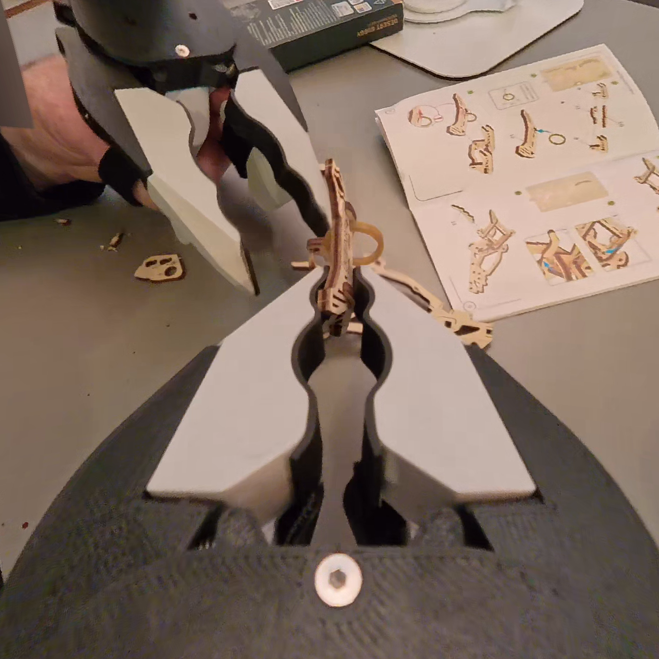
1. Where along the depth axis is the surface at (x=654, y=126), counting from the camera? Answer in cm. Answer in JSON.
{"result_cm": 23.4}
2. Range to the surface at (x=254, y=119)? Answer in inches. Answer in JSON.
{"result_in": 7.6}
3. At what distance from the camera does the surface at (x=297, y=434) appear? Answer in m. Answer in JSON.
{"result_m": 0.074}
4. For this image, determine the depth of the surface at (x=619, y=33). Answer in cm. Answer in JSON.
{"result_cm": 29.7}
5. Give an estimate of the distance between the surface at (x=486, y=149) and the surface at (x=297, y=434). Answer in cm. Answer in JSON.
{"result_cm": 24.1}
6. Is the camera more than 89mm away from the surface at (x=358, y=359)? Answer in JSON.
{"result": true}
